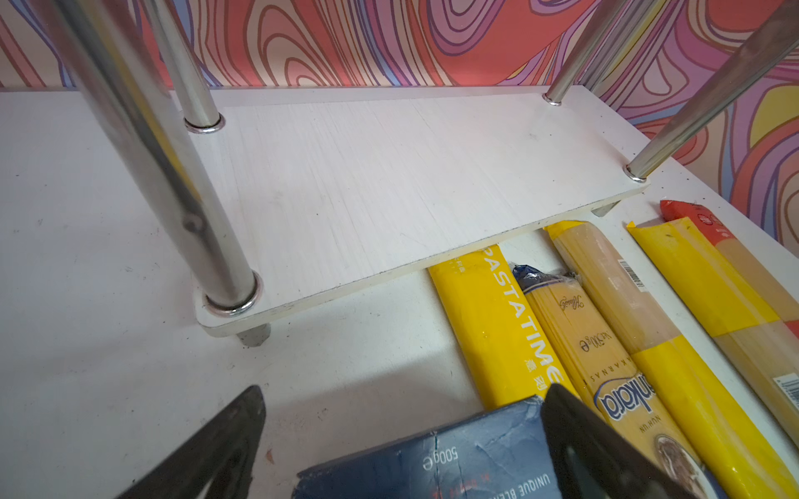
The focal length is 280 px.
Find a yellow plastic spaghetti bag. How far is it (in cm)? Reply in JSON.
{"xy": [512, 359], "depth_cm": 22.3}
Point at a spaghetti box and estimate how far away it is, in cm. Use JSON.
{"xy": [484, 456], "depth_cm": 14.2}
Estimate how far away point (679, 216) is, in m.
0.416
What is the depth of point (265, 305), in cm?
16.8
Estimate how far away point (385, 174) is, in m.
0.255
